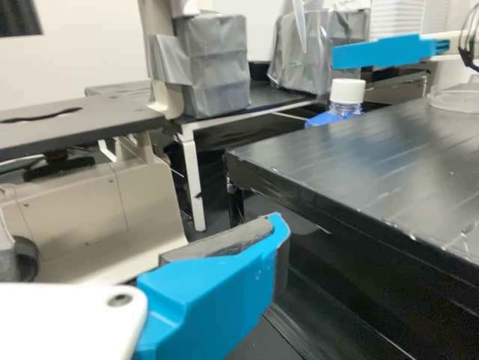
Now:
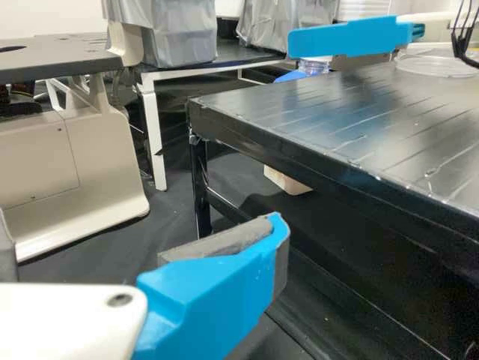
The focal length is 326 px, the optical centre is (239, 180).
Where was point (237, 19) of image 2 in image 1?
[268, 63]
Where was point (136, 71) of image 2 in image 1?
[177, 123]
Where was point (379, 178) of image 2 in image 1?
[413, 238]
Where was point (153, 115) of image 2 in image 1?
[192, 162]
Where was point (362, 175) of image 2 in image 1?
[396, 234]
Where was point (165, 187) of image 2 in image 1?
[203, 228]
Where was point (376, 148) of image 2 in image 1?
[410, 203]
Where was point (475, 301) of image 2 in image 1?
out of view
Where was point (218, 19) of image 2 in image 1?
[251, 64]
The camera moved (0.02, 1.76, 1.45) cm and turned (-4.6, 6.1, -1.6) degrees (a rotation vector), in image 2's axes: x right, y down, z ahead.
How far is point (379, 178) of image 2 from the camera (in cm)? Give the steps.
In image 1: (413, 238)
Lens distortion: small
With the camera's turn undone = (413, 238) rotated by (4.6, -6.1, 1.6) degrees = (368, 213)
Shift in y = 213 - 178 = 35 px
Pixels from centre = 213 - 180 = 33 px
Depth = (focal length × move down - pixels from centre × move ahead) / shift = (326 × 1.76 - 33 × 1.45) / 35 = (573.76 - 47.85) / 35 = 525.91 / 35 = 15.0 cm
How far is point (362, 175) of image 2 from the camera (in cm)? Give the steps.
In image 1: (396, 234)
Lens distortion: small
With the camera's turn undone = (396, 234) rotated by (4.6, -6.1, 1.6) degrees = (353, 209)
Shift in y = 209 - 175 = 34 px
Pixels from centre = 209 - 180 = 29 px
Depth = (focal length × move down - pixels from centre × move ahead) / shift = (326 × 1.76 - 29 × 1.45) / 34 = (573.76 - 42.05) / 34 = 531.71 / 34 = 15.6 cm
